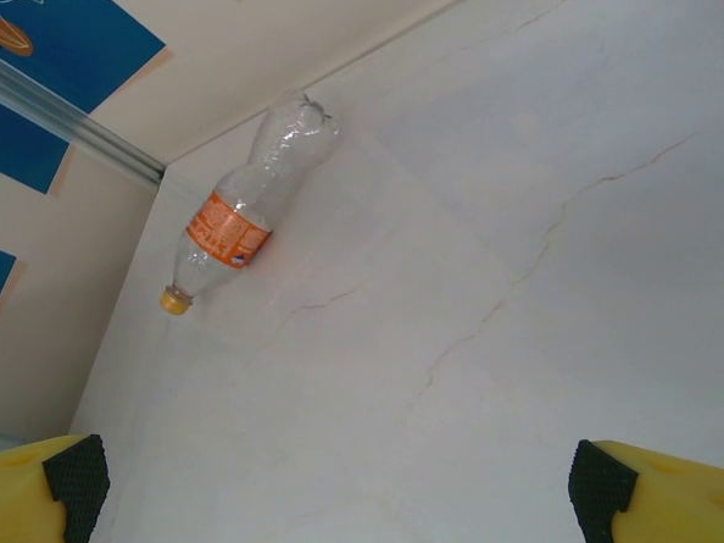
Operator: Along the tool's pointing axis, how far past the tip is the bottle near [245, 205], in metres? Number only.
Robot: 0.372
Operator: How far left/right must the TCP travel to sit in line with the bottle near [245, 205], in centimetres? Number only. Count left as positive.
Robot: +8.7
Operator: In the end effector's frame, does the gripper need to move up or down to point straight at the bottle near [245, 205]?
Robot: down
